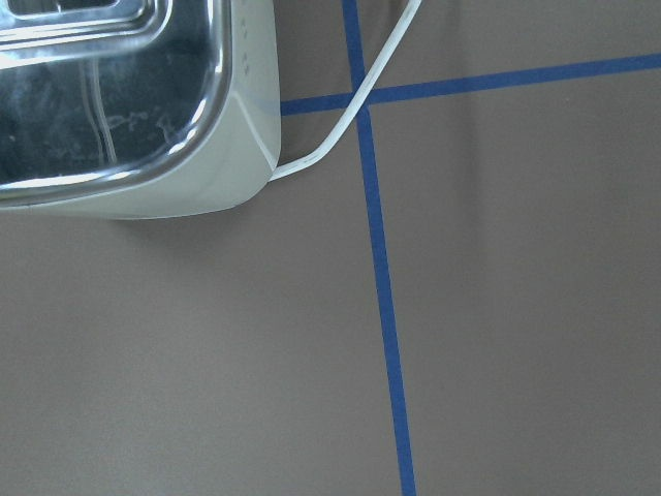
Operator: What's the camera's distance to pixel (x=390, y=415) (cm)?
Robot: 34.0 cm
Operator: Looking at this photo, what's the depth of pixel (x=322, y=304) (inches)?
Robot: 13.3 in
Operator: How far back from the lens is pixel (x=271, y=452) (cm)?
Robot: 34.2 cm
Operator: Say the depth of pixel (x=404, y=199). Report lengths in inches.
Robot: 13.1 in
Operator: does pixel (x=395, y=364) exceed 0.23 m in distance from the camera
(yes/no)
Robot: Yes
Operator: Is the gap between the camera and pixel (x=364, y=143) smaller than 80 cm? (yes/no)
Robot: Yes
